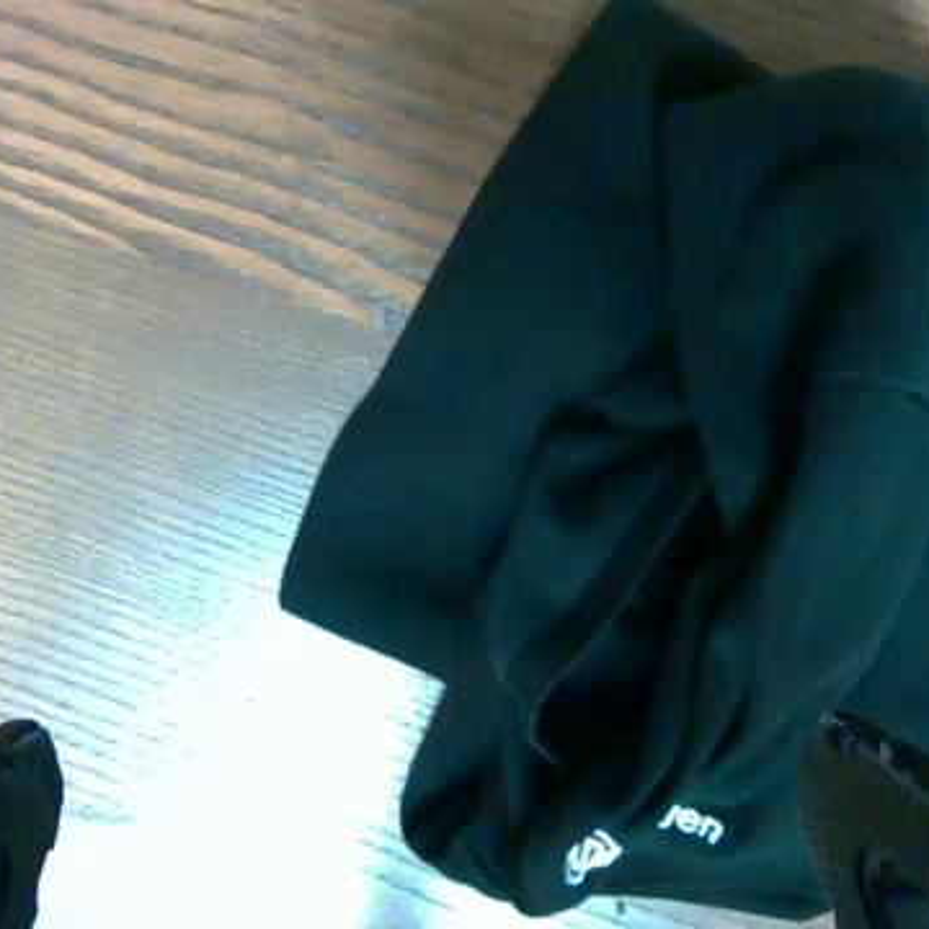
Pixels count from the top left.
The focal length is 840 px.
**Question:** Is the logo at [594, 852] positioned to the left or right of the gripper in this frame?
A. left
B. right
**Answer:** B. right

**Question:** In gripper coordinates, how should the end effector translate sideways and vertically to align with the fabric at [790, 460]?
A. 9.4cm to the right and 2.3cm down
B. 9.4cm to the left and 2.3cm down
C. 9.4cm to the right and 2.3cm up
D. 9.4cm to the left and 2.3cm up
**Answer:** A. 9.4cm to the right and 2.3cm down

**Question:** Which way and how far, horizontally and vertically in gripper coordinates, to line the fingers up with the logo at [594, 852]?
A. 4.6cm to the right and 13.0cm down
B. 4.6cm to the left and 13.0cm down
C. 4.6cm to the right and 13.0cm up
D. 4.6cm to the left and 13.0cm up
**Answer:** A. 4.6cm to the right and 13.0cm down

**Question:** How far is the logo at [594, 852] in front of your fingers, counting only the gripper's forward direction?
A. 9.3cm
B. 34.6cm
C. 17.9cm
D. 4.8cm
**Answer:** A. 9.3cm

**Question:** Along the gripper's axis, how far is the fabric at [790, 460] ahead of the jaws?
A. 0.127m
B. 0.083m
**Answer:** A. 0.127m

